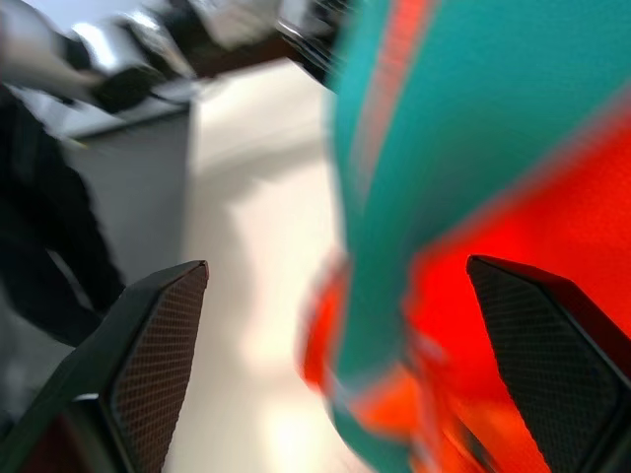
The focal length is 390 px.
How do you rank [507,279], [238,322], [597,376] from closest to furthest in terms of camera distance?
[597,376], [507,279], [238,322]

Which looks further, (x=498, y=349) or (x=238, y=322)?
(x=238, y=322)

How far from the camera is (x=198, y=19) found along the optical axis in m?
0.297

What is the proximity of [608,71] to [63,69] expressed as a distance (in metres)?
0.354

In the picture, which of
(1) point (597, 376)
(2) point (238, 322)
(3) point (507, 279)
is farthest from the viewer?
(2) point (238, 322)

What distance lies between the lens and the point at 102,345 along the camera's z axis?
2.43 inches

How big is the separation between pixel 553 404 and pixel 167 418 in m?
0.071

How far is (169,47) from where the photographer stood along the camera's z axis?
313 millimetres

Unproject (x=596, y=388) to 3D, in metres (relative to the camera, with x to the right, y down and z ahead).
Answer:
(0.045, 0.024, 0.060)

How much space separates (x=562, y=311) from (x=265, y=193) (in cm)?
33.2

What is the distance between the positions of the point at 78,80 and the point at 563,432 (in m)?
0.371

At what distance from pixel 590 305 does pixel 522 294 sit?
12mm

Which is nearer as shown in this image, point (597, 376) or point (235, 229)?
point (597, 376)

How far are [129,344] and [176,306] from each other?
19mm

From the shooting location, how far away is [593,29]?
72 mm

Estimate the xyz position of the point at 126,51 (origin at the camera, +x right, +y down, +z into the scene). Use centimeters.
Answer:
(-14.9, -15.0, 31.2)

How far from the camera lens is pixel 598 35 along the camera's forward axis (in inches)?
2.84

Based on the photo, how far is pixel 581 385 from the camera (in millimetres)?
63

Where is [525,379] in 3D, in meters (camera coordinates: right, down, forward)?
(0.044, 0.029, 0.079)

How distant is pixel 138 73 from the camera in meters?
0.321

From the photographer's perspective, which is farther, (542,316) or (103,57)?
(103,57)

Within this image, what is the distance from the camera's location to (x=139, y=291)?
0.076 m

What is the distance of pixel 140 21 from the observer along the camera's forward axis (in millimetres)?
311
